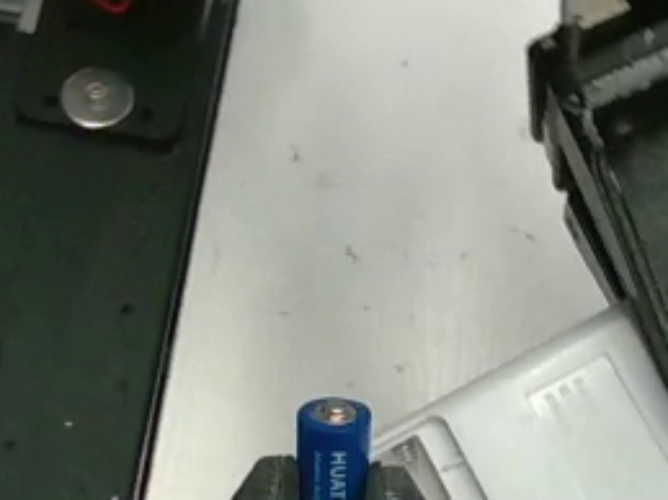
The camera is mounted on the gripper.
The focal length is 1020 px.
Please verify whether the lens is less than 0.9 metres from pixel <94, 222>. Yes
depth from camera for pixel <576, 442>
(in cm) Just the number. 19.3
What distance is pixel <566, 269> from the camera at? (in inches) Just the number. 17.3
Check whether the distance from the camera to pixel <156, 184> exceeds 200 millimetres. Yes
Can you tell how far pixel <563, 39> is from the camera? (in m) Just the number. 0.193
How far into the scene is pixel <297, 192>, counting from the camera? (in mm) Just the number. 443
